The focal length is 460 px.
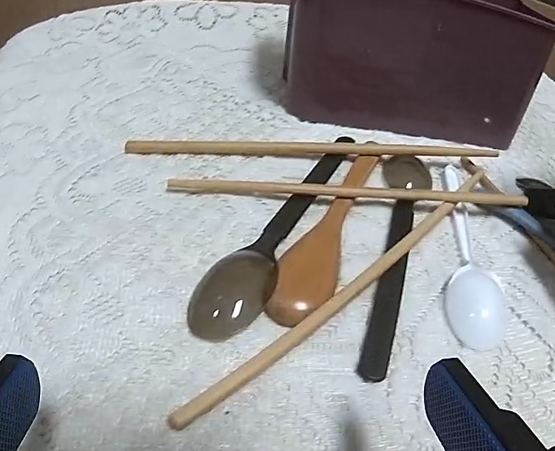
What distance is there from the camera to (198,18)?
15.45 inches

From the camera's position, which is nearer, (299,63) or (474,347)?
(474,347)

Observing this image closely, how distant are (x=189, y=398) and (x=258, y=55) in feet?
0.977

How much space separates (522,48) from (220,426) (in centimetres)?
29.2

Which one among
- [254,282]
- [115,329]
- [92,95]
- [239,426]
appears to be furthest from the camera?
[92,95]

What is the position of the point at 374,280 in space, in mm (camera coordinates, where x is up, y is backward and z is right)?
(-26, -209, 46)

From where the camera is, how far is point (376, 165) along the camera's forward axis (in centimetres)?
27.8

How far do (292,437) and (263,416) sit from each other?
0.013 meters

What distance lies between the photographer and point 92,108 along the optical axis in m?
0.281

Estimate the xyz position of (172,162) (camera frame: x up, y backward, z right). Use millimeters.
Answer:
(36, -252, -59)

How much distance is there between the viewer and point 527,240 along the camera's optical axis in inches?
9.73

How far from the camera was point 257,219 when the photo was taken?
22.7 centimetres

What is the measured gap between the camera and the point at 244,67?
0.351 m

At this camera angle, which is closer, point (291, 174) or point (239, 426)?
point (239, 426)

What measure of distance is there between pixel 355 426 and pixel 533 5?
1.646ft

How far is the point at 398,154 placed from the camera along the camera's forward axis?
0.280 metres

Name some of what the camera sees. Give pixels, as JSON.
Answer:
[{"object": "lace tablecloth", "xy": [52, 197]}]

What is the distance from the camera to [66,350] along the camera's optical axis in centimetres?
15.9
